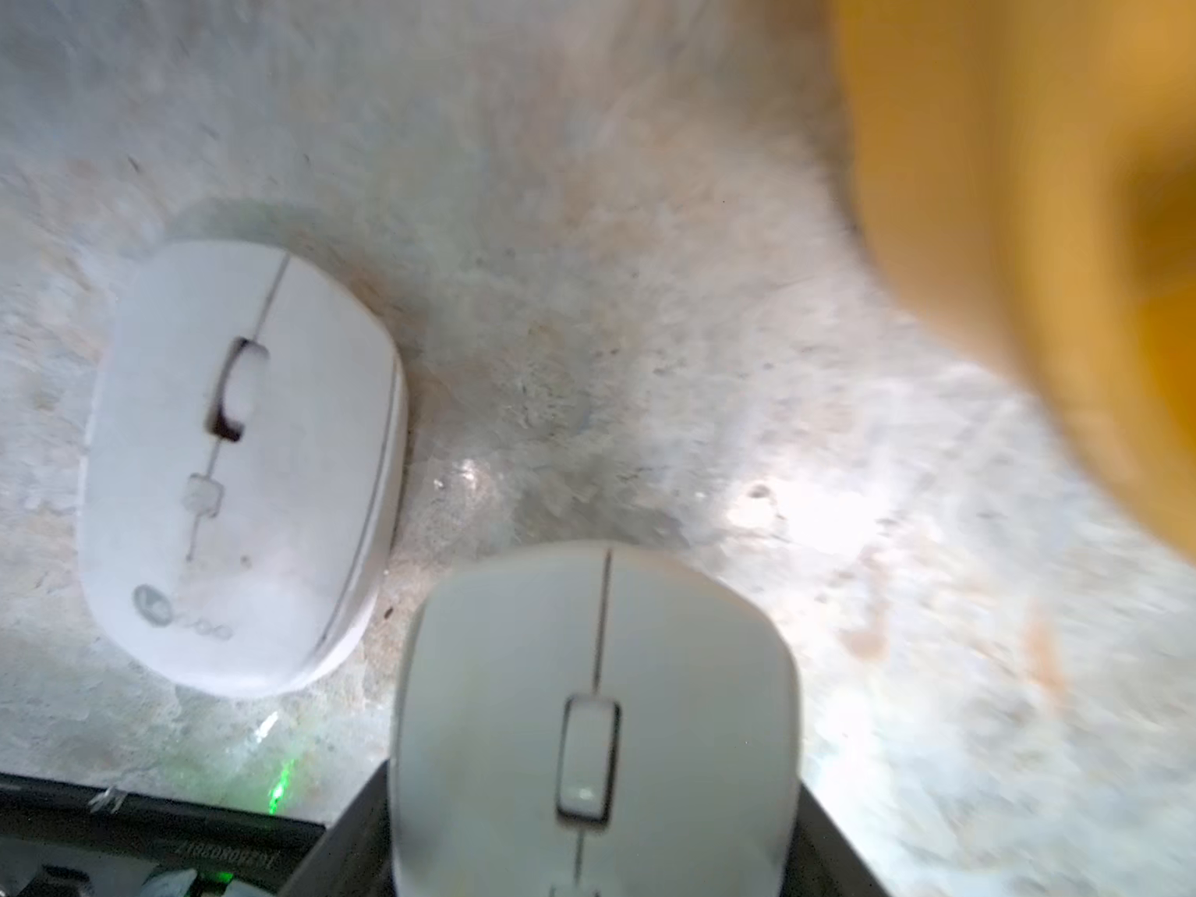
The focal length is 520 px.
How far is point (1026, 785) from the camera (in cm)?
14.0
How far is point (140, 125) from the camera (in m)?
0.099
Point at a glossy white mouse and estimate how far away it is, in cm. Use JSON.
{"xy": [249, 415], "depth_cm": 9.6}
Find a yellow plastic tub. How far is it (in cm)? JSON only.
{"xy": [1184, 90], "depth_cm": 8.7}
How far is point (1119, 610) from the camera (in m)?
0.121
